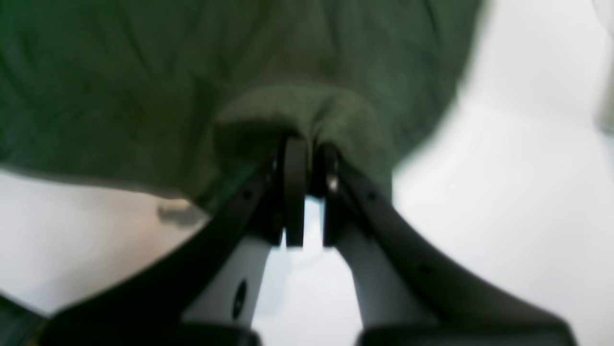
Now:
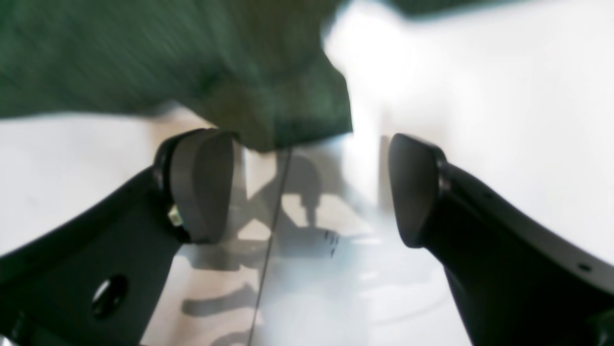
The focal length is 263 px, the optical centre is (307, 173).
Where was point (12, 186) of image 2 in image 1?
[46, 218]
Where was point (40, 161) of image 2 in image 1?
[73, 206]
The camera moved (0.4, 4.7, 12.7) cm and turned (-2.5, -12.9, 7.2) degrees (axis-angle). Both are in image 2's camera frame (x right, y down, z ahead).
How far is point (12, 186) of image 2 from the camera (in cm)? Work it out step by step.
In image 1: (46, 218)
Lens distortion: too large to triangulate
Estimated depth ≈ 15.0 cm
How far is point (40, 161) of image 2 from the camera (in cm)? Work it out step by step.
In image 1: (73, 206)
Lens distortion: small
With the camera's turn undone = (73, 206) rotated by (2.5, 12.9, -7.2) degrees = (168, 212)
Disparity in x = 168 - 40 = 128 px
Pixels from centre = 168 - 307 = -139 px
Depth = (focal length * move right - pixels from centre * move ahead) / disparity = (263 * 0.4 - (-139) * 12.7) / 128 = (105.2 - (-1765.3)) / 128 = 1870.5 / 128 = 14.6 cm
